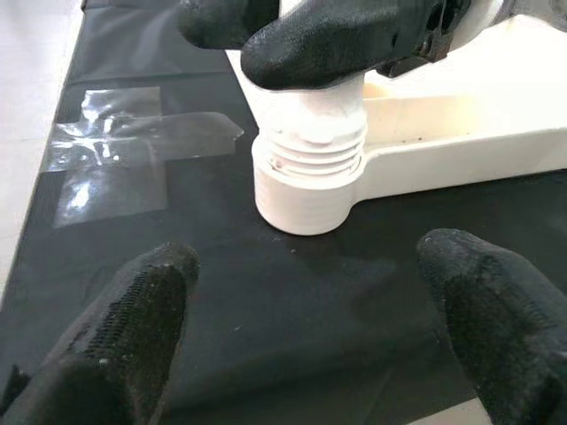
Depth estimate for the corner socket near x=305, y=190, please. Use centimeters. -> 16.1 cm
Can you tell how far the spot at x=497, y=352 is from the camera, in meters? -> 0.065 m
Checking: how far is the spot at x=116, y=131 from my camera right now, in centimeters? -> 24.5 cm
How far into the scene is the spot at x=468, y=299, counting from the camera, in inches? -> 3.0 in
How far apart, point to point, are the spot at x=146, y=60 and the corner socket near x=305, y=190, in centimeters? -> 24.8 cm
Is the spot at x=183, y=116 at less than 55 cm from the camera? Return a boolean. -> true
